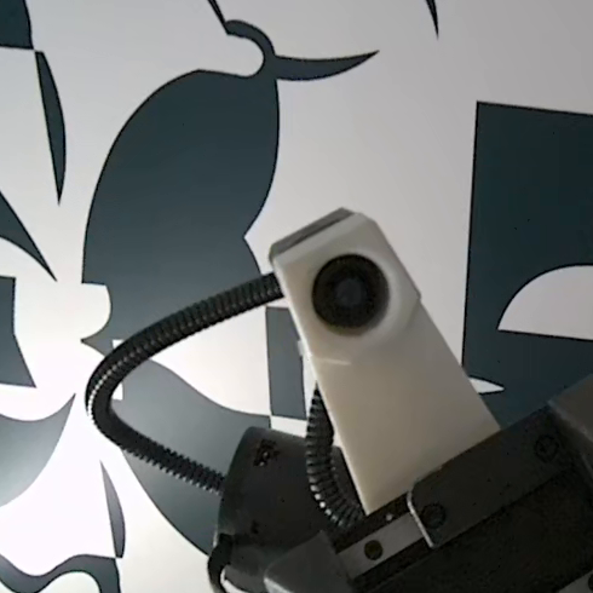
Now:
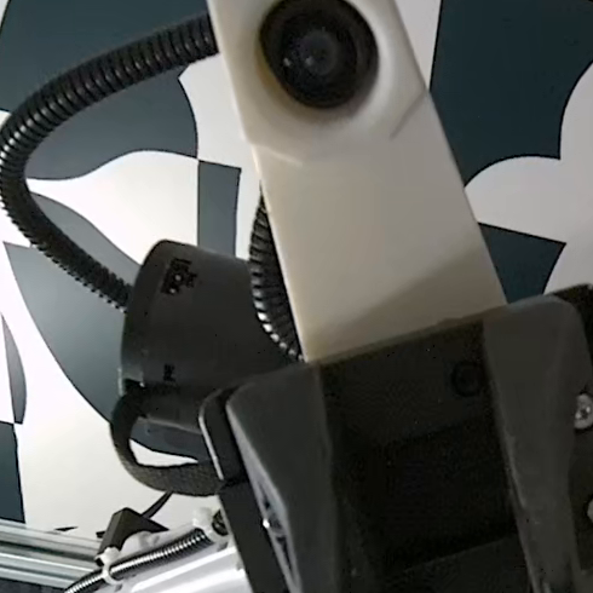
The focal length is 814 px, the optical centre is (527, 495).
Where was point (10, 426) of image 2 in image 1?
[112, 561]
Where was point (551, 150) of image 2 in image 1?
[589, 258]
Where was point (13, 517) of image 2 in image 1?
out of view
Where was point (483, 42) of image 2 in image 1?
[516, 170]
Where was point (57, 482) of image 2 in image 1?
out of view
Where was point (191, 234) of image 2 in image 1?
[264, 372]
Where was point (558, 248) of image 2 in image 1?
out of view
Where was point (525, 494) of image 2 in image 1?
moved
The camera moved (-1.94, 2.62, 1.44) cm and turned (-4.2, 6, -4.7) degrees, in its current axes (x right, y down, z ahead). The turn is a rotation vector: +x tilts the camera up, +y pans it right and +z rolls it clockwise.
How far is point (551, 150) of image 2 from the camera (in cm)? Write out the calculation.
Same point in image 1: (589, 258)
Lens distortion: small, but non-square pixels can throw off triangulation
Depth by eye ≈ 63.9 cm
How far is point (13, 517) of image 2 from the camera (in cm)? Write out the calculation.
Same point in image 1: out of view, so can't triangulate
Depth by eye ≈ 79.2 cm
